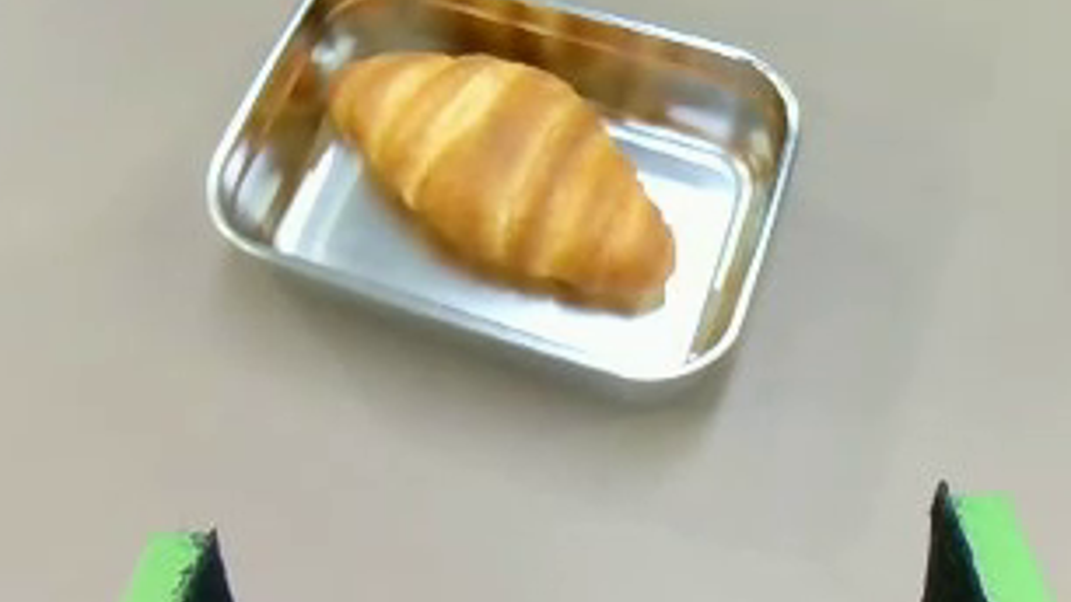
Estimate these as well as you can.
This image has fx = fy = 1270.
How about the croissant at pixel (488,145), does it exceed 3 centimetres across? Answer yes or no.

yes

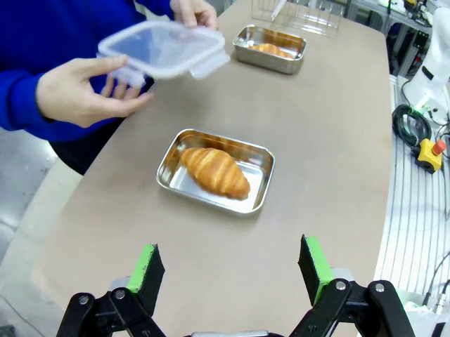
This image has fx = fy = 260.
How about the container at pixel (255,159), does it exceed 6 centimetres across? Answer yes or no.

yes

